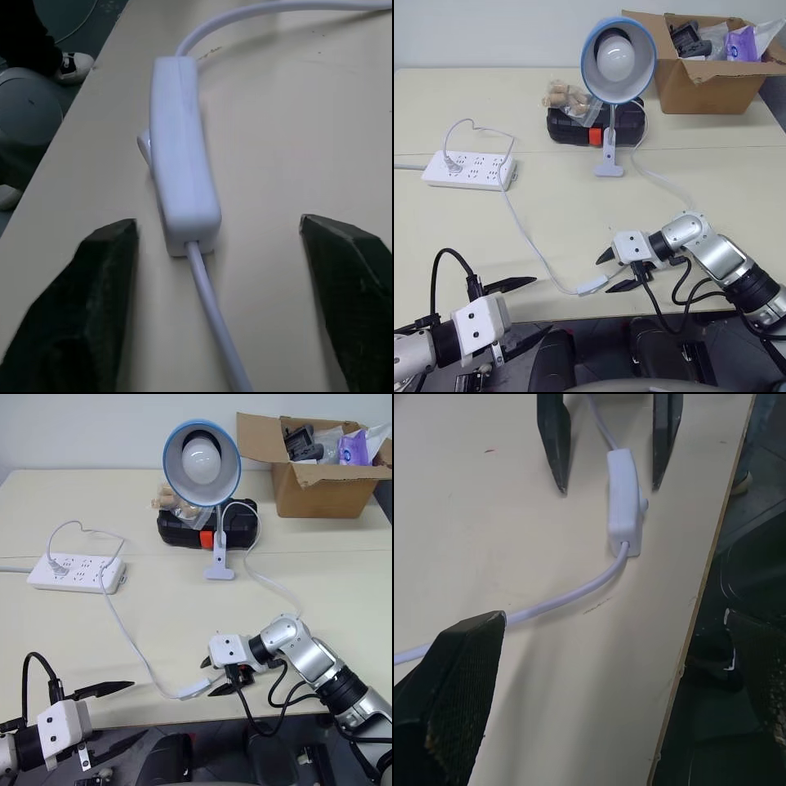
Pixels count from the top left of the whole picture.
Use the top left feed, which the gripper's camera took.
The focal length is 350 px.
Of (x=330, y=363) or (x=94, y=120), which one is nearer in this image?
(x=330, y=363)

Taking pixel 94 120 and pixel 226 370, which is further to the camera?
pixel 94 120

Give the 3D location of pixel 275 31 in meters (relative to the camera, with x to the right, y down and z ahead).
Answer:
(0.035, -0.072, 0.155)

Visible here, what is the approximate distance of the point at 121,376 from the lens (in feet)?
0.30

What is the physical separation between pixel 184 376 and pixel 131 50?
127mm

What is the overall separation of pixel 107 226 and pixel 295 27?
4.83 inches

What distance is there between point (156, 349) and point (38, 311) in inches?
1.59

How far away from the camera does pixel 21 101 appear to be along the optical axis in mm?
275

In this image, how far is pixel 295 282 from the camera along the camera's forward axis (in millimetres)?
102

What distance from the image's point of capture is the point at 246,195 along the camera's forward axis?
116mm

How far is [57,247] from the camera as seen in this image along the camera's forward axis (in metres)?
0.11

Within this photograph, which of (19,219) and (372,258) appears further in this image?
(19,219)

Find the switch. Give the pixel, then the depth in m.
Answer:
(184, 161), 0.097 m

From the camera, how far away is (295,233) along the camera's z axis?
110 millimetres

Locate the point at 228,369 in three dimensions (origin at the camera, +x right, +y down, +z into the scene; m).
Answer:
(0.008, 0.043, 0.088)

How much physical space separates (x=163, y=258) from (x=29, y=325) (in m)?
0.05

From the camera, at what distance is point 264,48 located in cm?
15.0

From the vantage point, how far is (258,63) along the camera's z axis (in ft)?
0.48
